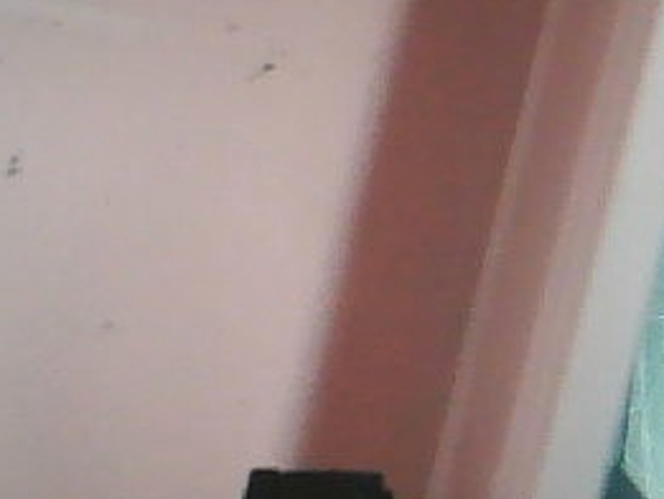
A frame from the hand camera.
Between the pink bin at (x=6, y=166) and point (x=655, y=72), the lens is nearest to point (x=655, y=72).
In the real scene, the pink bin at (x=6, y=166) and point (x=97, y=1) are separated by 2.5 centimetres, point to point.
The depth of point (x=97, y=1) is 17.2 centimetres.
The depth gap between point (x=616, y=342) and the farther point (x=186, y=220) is 8.1 centimetres.
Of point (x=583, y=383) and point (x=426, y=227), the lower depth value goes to point (x=583, y=383).
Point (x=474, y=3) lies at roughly 17.2 centimetres from the camera.
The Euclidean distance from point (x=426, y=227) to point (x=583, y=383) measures 8.4 centimetres.
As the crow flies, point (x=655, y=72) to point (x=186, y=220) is 9.1 centimetres.
